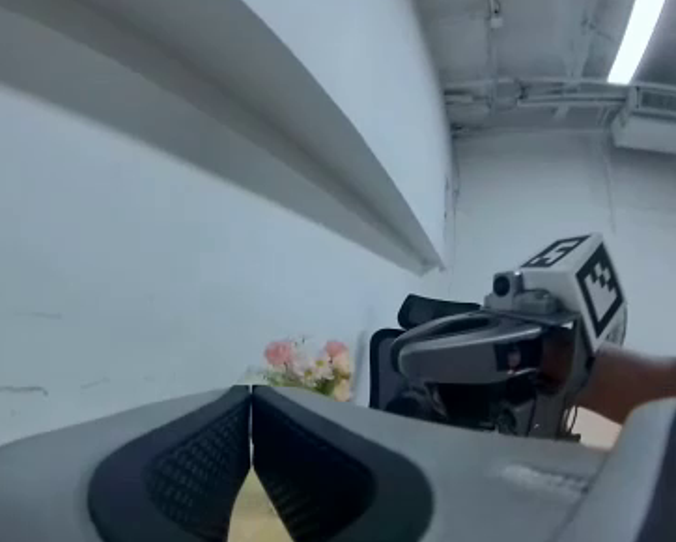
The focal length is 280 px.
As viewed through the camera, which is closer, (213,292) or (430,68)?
(213,292)

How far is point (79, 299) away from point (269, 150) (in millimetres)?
468

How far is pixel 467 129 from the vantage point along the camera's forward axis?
2905mm

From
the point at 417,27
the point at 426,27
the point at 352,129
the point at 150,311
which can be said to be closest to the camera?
the point at 150,311

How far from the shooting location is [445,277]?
2.947m

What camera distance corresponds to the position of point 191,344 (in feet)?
1.426

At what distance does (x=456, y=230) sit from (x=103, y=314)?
3109 millimetres

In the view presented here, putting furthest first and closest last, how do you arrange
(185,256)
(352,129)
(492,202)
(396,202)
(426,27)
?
(492,202), (426,27), (396,202), (352,129), (185,256)

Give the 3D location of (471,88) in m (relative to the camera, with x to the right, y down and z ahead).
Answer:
(1.284, -1.578, 2.267)

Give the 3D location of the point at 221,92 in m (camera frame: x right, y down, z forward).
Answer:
(-0.196, -0.326, 0.421)

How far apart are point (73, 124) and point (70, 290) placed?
21.6cm

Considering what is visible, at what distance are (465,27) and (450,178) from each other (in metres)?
1.336

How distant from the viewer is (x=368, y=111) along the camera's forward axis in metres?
0.611

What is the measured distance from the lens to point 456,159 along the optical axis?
2991 mm

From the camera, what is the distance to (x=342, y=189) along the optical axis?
90.1 centimetres

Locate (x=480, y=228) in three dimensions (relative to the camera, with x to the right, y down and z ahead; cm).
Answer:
(146.5, -40.4, 286.4)

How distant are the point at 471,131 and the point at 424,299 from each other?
263.4cm

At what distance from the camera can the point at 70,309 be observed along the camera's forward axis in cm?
24.8

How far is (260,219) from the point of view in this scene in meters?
0.562

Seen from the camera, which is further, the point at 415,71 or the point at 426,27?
the point at 426,27

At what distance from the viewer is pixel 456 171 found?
298.3 centimetres

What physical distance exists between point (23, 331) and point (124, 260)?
6.41 inches

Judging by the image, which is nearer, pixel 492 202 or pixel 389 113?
pixel 389 113
